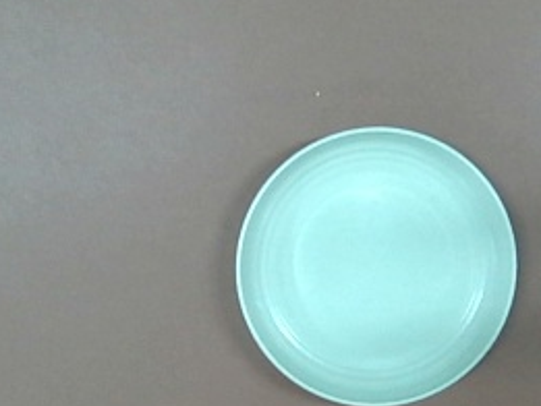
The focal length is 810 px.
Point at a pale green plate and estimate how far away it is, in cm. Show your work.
Location: (376, 253)
Endpoints: (277, 366), (475, 168)
Size in the image = sqrt((475 - 277)^2 + (366 - 168)^2) = 280 px
True size: about 18.2 cm
Distance = focal length * true size / size in the image = 810 * 18.2 / 280 = 52.6 cm
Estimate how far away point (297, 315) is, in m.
0.538
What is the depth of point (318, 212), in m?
0.529
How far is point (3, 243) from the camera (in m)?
0.534
